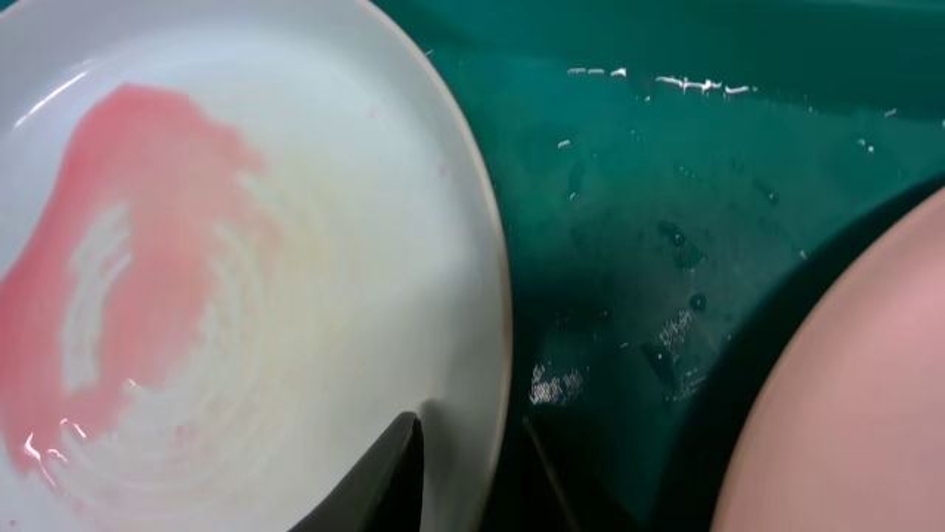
1. For a straight-on approach to the white plate at (247, 194), what lateral and vertical repositioning does the gripper need first in inches? Answer in JSON. Count right and down as positive.
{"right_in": -2.3, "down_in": -1.4}
2. How far in the gripper's pointing direction does the white plate at (247, 194) lie beyond the fingertips in inches? Answer in JSON.
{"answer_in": 1.9}
